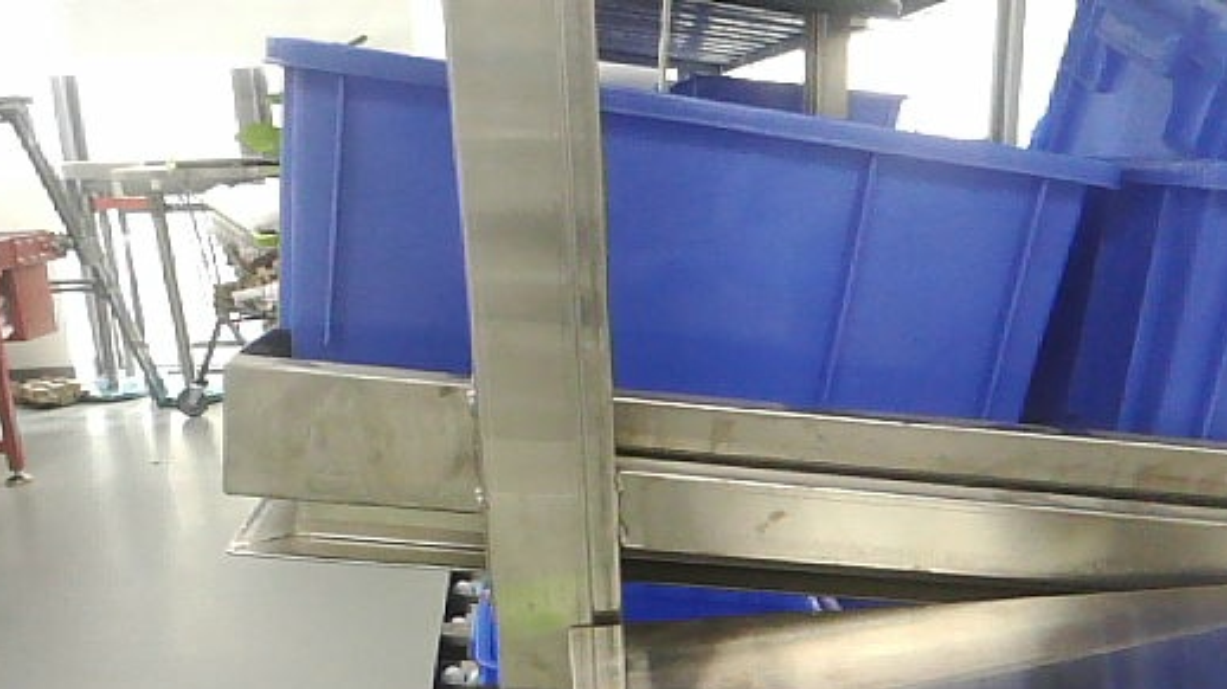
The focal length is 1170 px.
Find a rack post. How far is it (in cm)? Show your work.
Position in the image: (531, 356)
Edges: (474, 383), (608, 374)
Span in pixels = √((608 - 474)² + (383 - 374)²) = 134 px
Actual span ≈ 6.0 cm
Depth = focal length · actual span / span in pixels = 1170 · 6.0 / 134 = 52.4 cm
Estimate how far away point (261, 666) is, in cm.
204.7
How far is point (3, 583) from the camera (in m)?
2.525
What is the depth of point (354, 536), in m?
0.593
